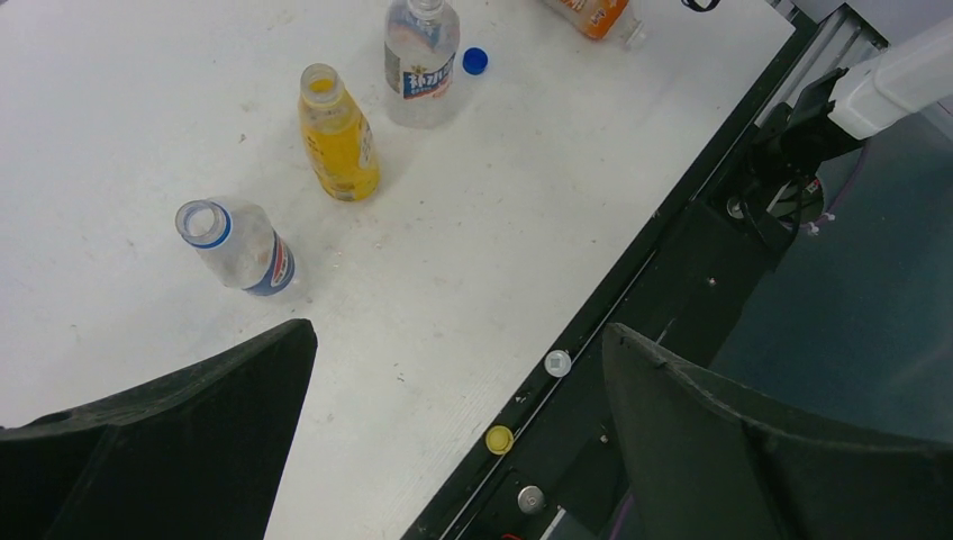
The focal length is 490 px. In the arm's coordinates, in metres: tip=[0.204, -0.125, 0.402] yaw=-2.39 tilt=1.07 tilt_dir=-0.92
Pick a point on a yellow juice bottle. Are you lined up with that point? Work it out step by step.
Yellow juice bottle: pixel (335, 128)
Going straight down, the gripper lands at: (404, 352)
Error right in the image: about -0.067 m
Error up in the image: about 0.169 m
Image right, in the arm's axes = (cos(yaw), sin(yaw)) = (cos(-2.39), sin(-2.39)) = (-0.731, -0.683)
Image up, in the arm's axes = (-sin(yaw), cos(yaw)) = (0.683, -0.731)
Move = error right * image right + error up * image up = -0.067 * (-0.731, -0.683) + 0.169 * (0.683, -0.731) = (0.164, -0.078) m
New position = tip + move = (0.204, -0.125) + (0.164, -0.078) = (0.368, -0.203) m
Distance to move = sqrt(0.164^2 + (-0.078)^2) = 0.182 m
Lined up (within 0.02 m)? 0.182 >= 0.02, so no
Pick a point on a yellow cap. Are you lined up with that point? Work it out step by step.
Yellow cap: pixel (498, 435)
Going straight down, the gripper lands at: (404, 352)
Error right in the image: about 0.106 m
Error up in the image: about -0.090 m
Image right, in the arm's axes = (cos(yaw), sin(yaw)) = (cos(-2.39), sin(-2.39)) = (-0.731, -0.683)
Image up, in the arm's axes = (-sin(yaw), cos(yaw)) = (0.683, -0.731)
Move = error right * image right + error up * image up = 0.106 * (-0.731, -0.683) + (-0.090) * (0.683, -0.731) = (-0.139, -0.007) m
New position = tip + move = (0.204, -0.125) + (-0.139, -0.007) = (0.065, -0.132) m
Distance to move = sqrt((-0.139)^2 + (-0.007)^2) = 0.139 m
Lined up (within 0.02 m)? 0.139 >= 0.02, so no
